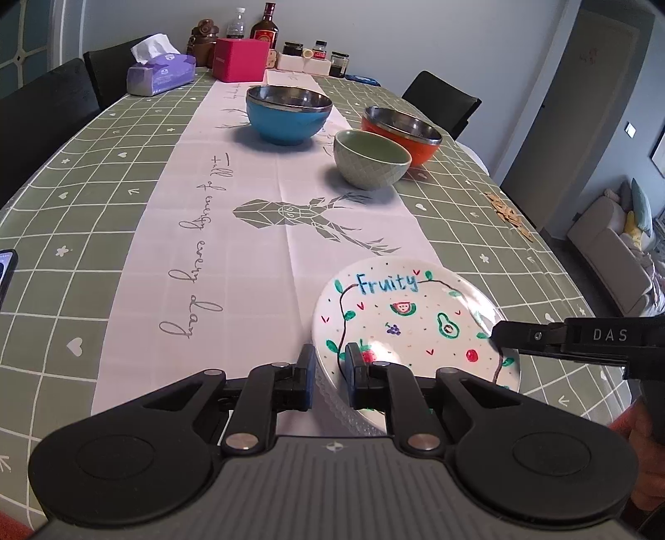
Does dragging the tissue pack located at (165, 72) leftward take it away from the middle of the image?
yes
Compared with the spot now at the image centre, does the tissue pack slip out of the picture later or earlier when the camera turns right?
earlier
